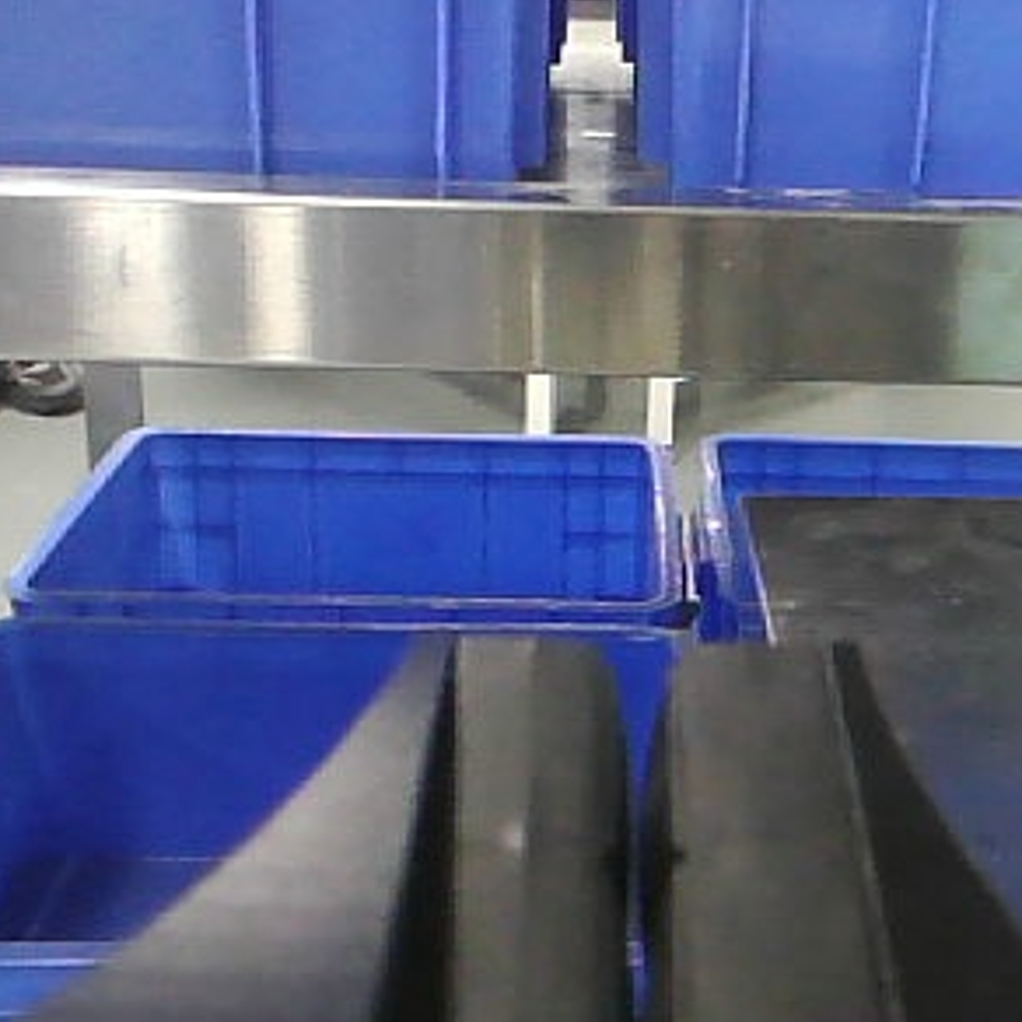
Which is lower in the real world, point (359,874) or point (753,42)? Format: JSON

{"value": "point (753,42)"}

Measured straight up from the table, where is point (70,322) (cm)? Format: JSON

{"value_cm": 7.1}

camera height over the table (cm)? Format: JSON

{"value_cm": 23.9}

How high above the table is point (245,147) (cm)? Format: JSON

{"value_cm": 12.0}

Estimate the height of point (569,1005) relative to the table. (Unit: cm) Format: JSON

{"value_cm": 18.0}

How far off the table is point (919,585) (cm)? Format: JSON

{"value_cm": 0.0}

